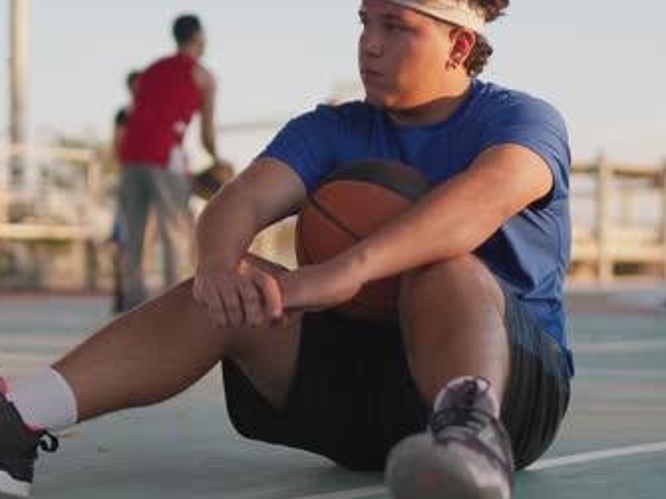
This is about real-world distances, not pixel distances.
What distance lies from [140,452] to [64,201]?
18.3 metres

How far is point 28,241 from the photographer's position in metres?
20.5

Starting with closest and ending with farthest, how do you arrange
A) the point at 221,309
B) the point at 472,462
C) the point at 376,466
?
the point at 472,462 < the point at 221,309 < the point at 376,466

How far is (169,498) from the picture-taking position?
2.81 meters

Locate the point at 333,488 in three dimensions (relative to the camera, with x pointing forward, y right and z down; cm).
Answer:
(293, 0, 43)

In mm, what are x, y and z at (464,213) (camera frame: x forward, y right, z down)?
(2583, 206, -56)

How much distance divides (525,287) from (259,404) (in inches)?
20.7

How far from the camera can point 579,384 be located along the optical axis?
5.37 metres

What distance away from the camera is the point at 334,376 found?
9.42ft

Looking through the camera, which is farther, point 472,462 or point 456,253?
point 456,253

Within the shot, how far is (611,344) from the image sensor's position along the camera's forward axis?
7.87 metres

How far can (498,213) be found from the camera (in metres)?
2.63

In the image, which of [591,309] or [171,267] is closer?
[171,267]

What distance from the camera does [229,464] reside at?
130 inches

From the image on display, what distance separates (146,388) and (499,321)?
0.62 m

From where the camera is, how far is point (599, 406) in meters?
4.59

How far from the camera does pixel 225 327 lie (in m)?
2.71

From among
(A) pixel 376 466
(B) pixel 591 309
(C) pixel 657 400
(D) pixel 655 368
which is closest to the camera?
(A) pixel 376 466

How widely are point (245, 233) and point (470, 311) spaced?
0.44 m

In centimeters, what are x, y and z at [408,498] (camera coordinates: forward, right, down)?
(216, 10, 33)

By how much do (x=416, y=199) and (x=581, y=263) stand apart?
29125 mm

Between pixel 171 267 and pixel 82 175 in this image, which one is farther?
pixel 82 175

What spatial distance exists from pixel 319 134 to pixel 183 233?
7.70 metres
